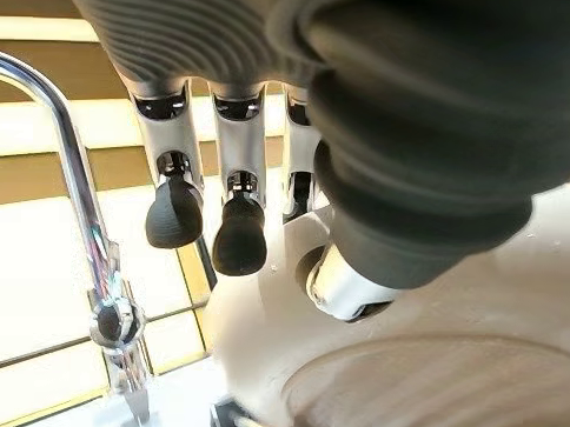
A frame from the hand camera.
Report the depth value at the spot at (250, 302). Round it.
15 centimeters

For this photo, is the spot at (229, 160) or the spot at (190, 46) closer to the camera?
the spot at (190, 46)

Under 6.5 centimeters from the camera, the spot at (494, 341)? Yes or no?
no

Is the spot at (270, 279) nearer than 6.8 centimeters to the camera or not? Yes or no?
no

